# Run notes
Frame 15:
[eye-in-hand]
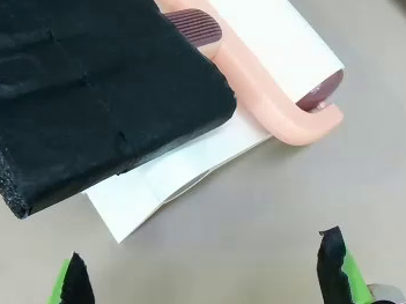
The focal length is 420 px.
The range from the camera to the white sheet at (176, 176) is 6.4 inches.
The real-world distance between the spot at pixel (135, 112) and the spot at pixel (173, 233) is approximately 5.1 inches.
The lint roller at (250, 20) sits 7.5 inches from the camera.
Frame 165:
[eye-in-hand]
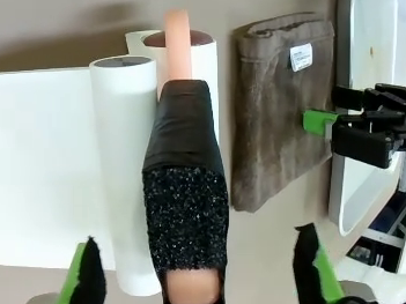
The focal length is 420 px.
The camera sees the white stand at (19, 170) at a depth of 7.1 inches.
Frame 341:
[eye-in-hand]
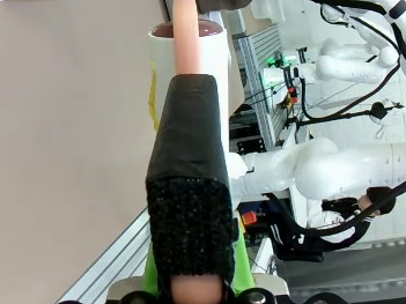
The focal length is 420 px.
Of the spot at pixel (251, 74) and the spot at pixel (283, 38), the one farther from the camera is the spot at pixel (283, 38).
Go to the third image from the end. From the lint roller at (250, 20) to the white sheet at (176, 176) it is 3.3 inches.
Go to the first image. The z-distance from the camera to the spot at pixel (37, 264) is 9.8 inches.
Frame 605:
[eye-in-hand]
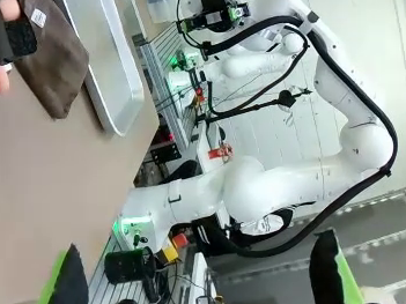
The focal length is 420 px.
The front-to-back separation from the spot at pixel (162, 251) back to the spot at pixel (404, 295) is 75.4 inches.
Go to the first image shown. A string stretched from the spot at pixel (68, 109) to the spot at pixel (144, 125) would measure 0.9 inches.
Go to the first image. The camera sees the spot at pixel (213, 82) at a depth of 5.8 inches.
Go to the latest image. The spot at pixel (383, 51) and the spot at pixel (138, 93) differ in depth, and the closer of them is the spot at pixel (138, 93).
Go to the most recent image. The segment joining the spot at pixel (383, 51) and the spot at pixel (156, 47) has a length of 96.1 inches.
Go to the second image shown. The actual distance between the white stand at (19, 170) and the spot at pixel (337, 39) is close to 16.1 inches.
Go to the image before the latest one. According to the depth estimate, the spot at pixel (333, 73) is 81.1 inches from the camera.
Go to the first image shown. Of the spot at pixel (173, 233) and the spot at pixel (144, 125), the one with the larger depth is the spot at pixel (173, 233).
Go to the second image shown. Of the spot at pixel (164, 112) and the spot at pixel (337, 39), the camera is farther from the spot at pixel (337, 39).
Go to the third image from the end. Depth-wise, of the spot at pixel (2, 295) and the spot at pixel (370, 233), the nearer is the spot at pixel (2, 295).
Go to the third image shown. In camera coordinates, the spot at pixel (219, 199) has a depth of 3.6 inches.
